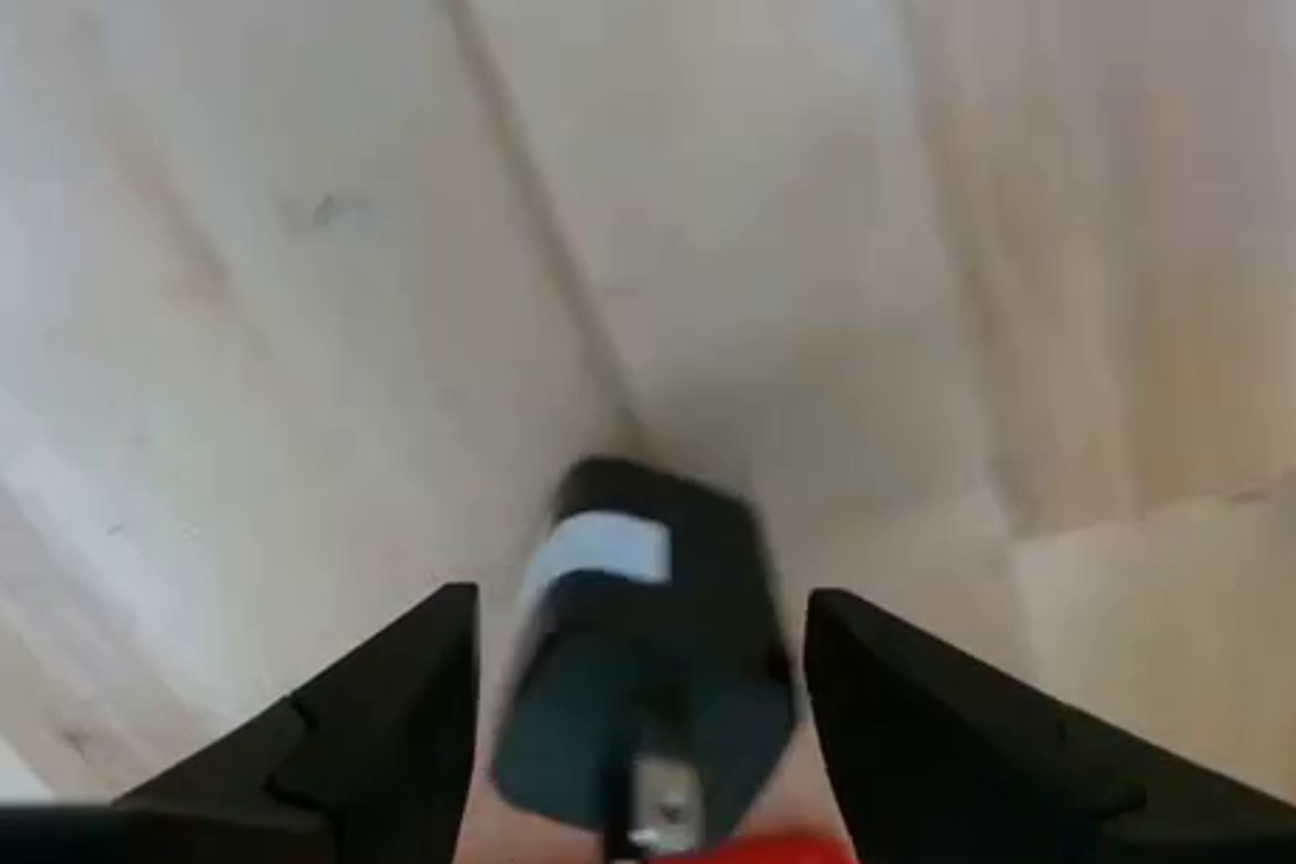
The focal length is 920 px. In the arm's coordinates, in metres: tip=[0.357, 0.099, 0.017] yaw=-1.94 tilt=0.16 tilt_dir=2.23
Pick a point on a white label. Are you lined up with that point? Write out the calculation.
White label: at (622, 546)
Spot straight below the gripper: (649, 624)
Gap right in the image ≈ -0.003 m
Gap up in the image ≈ 0.008 m
Image right, in the arm's axes = (cos(yaw), sin(yaw)) = (cos(-1.94), sin(-1.94)) = (-0.361, -0.933)
Image up, in the arm's axes = (-sin(yaw), cos(yaw)) = (0.933, -0.361)
Move = gap right × image right + gap up × image up = -0.003 × (-0.361, -0.933) + 0.008 × (0.933, -0.361) = (0.009, 0.000) m
Goal = tip + move = (0.357, 0.099) + (0.009, 0.000) = (0.366, 0.099) m
Distance to move = √(0.009² + 0.000²) = 0.009 m
Lined up (within 0.02 m)? 0.009 < 0.02, so yes
